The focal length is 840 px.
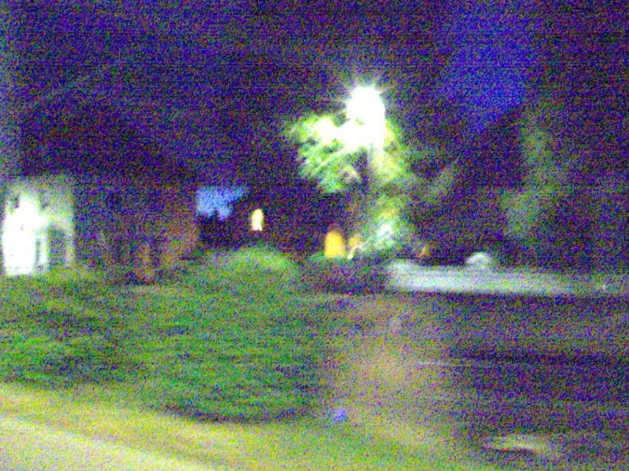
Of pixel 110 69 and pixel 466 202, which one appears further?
pixel 466 202

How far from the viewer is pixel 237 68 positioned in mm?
28845

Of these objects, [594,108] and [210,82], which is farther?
[210,82]

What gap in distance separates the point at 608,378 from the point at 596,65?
11285mm

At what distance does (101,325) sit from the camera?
8152 mm

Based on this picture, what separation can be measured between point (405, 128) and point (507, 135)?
717 inches

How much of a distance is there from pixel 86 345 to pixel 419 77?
66.2 ft

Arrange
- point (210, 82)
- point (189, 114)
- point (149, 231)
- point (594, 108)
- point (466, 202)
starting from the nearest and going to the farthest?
point (189, 114) → point (594, 108) → point (210, 82) → point (466, 202) → point (149, 231)

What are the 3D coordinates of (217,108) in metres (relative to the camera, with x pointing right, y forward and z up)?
(-3.27, 28.47, 4.21)

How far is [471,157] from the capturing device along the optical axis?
1753 inches

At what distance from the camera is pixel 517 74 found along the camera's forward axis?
22.1m

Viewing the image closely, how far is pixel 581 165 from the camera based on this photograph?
21.3 metres

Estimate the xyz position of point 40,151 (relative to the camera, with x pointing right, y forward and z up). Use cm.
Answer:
(-1554, 4817, 468)

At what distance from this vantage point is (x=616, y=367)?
13140 millimetres

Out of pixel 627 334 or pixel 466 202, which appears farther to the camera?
pixel 466 202

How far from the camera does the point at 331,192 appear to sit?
27.4m

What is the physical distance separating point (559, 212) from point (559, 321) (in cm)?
755

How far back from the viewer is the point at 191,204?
49478 mm

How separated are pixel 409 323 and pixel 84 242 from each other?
40266 mm

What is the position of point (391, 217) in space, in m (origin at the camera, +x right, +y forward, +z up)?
(2.83, 30.49, 0.62)

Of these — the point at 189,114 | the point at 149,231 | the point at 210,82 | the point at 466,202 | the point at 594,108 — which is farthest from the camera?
the point at 149,231

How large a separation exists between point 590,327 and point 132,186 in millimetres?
35826

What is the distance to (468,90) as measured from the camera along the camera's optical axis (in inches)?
1095
